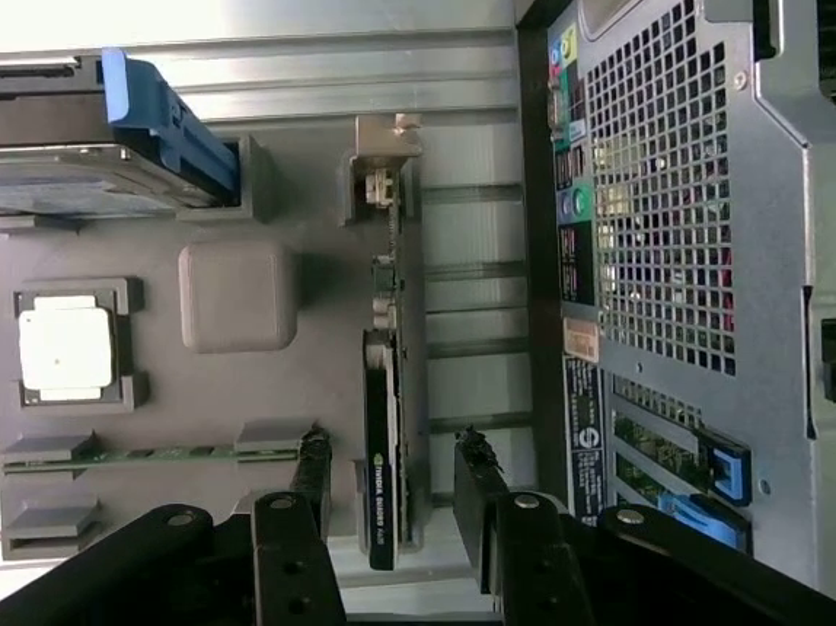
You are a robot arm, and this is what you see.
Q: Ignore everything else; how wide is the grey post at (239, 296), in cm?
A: I'd put it at 3.0 centimetres.
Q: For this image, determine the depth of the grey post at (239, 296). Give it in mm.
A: Somewhere near 147 millimetres.
